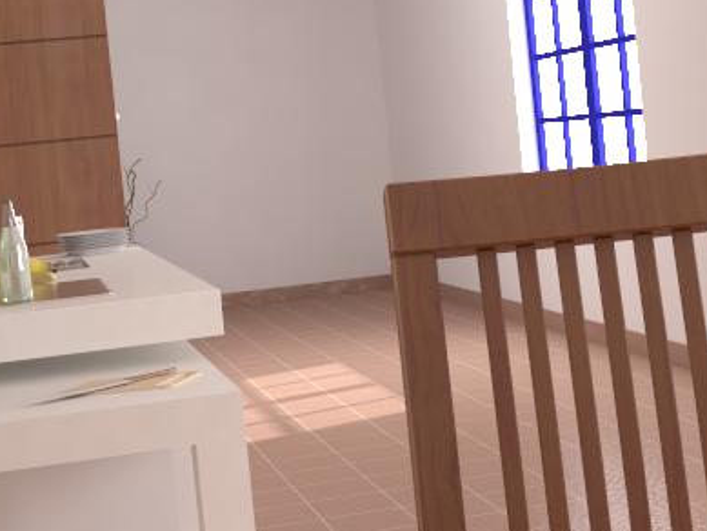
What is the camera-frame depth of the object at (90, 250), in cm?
539.1
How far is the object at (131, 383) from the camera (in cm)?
325.4
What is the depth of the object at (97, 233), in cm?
539.0
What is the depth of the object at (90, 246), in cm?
539.1
